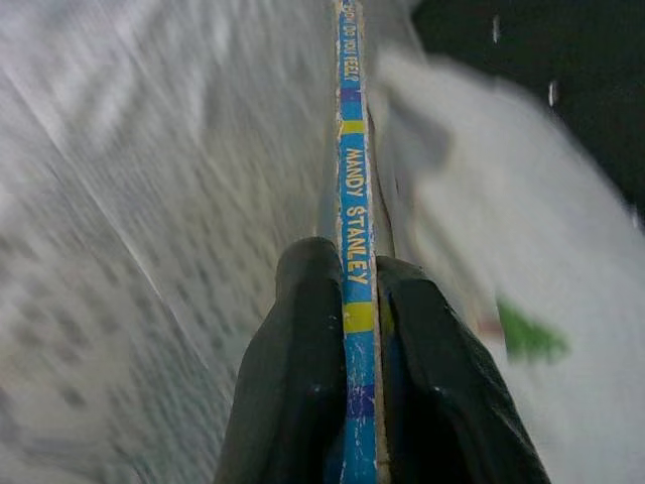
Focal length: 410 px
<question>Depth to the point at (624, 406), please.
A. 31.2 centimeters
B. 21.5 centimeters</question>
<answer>B. 21.5 centimeters</answer>
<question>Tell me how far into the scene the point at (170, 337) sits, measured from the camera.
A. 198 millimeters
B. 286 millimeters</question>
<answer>A. 198 millimeters</answer>
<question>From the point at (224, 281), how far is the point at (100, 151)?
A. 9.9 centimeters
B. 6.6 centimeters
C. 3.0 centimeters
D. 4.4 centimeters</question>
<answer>A. 9.9 centimeters</answer>
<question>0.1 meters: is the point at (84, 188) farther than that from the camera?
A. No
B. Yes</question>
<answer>B. Yes</answer>
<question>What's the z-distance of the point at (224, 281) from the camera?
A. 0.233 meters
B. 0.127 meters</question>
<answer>A. 0.233 meters</answer>
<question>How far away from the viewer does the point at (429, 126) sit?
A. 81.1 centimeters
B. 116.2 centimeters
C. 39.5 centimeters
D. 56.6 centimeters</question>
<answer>C. 39.5 centimeters</answer>
